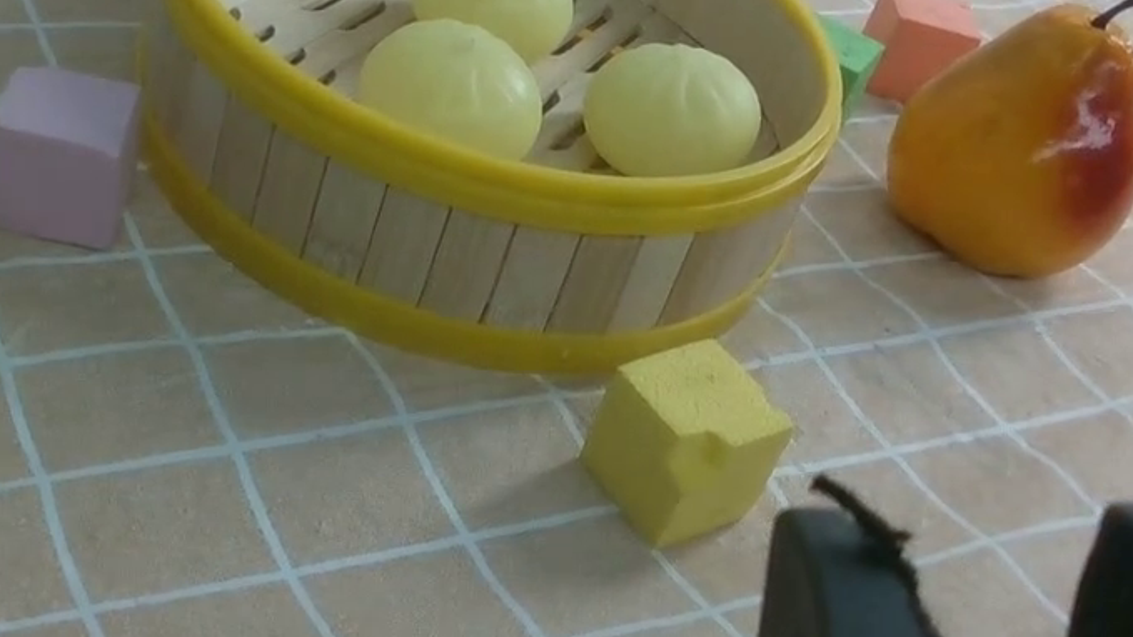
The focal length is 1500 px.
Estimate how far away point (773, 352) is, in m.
0.468
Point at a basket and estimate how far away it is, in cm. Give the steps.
Position in the image: (484, 239)
Edge pixels: (156, 20), (812, 184)
Size in pixels = sqrt((812 - 156)^2 + (184 - 20)^2) = 676 px
Actual size ≈ 19.7 cm
Distance = focal length * actual size / size in pixels = 1500 * 19.7 / 676 = 43.7 cm
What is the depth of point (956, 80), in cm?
52.7
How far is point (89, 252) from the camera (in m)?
0.427
